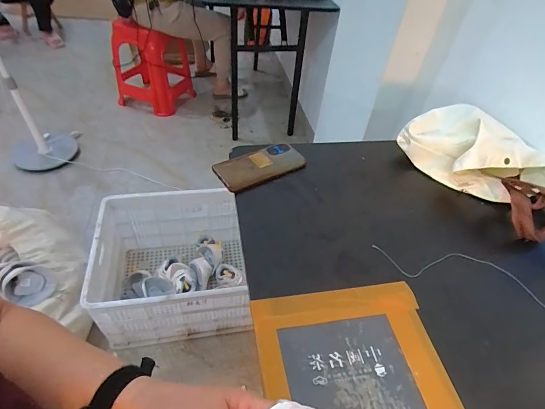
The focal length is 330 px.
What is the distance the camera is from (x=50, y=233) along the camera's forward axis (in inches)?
42.70

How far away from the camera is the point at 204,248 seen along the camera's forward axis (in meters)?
1.267

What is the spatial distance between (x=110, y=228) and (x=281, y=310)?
3.356ft

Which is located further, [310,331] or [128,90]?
[128,90]

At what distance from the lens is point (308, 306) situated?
0.425 metres

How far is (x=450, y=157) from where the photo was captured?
61.9 centimetres

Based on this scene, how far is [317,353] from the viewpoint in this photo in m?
0.381

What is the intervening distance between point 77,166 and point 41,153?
238mm

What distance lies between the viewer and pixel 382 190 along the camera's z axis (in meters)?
0.599

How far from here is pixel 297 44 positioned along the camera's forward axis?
1.779 meters

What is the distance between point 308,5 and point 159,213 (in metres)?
1.112

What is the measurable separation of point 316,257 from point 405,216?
0.189 metres

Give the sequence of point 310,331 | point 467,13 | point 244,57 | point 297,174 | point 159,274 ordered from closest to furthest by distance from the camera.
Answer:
point 310,331, point 297,174, point 467,13, point 159,274, point 244,57

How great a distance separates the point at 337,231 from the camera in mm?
519

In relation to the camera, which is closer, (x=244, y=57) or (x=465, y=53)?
(x=465, y=53)

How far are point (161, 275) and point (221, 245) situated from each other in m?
0.243

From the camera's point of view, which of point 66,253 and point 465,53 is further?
point 66,253

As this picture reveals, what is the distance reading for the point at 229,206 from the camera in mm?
1248

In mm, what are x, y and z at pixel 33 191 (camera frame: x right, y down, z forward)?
(-1162, -65, 1604)

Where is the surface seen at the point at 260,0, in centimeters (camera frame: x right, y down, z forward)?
(-4.9, -83.6, 135.6)

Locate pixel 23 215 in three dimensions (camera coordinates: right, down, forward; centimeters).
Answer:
(-81.6, 3.5, 108.4)

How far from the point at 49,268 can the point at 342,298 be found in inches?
37.36

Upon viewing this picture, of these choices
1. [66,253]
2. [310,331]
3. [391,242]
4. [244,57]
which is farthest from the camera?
[244,57]
